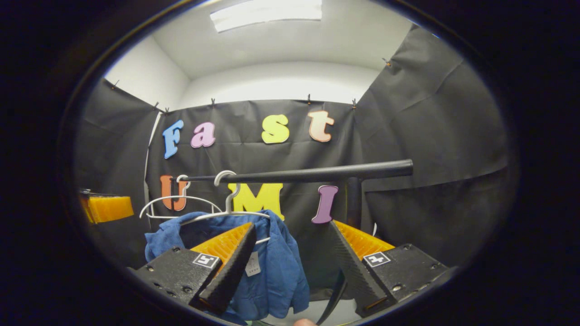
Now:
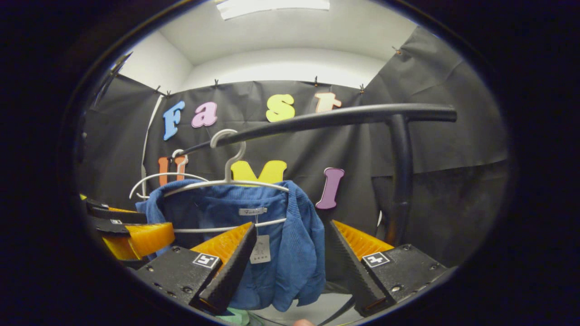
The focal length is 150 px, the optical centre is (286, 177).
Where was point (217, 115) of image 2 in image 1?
[215, 136]
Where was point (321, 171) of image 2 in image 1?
[316, 189]
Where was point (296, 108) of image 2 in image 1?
[290, 129]
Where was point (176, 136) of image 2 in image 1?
[176, 156]
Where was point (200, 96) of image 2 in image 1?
[198, 116]
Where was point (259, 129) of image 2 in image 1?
[253, 176]
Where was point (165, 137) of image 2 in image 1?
[165, 156]
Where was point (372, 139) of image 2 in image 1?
[365, 155]
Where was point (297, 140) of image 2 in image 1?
[292, 161]
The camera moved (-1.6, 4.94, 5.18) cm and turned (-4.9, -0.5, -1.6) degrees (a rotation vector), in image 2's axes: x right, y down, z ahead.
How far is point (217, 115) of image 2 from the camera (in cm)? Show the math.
In image 1: (215, 136)
Lens distortion: too large to triangulate
Estimated depth ≈ 81.3 cm
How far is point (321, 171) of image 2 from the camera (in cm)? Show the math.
In image 1: (316, 189)
Lens distortion: small
With the camera's turn undone = (316, 189) rotated by (4.9, 0.5, 1.6) degrees = (317, 177)
Shift in y = 177 − 171 = 6 px, too small to triangulate
Estimated depth ≈ 80.1 cm
